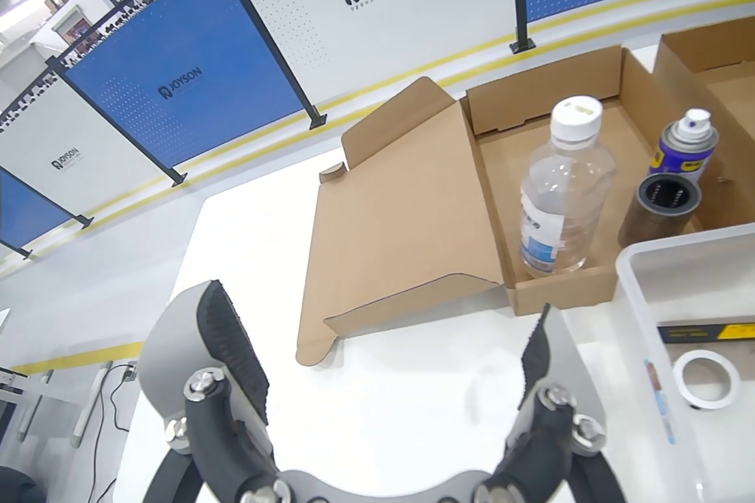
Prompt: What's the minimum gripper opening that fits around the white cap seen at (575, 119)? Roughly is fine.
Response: about 3 cm

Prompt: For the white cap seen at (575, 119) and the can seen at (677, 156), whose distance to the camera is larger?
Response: the can

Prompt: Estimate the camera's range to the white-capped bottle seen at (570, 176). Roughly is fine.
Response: about 22 cm

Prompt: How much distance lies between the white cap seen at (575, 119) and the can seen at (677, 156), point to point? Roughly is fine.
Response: about 15 cm

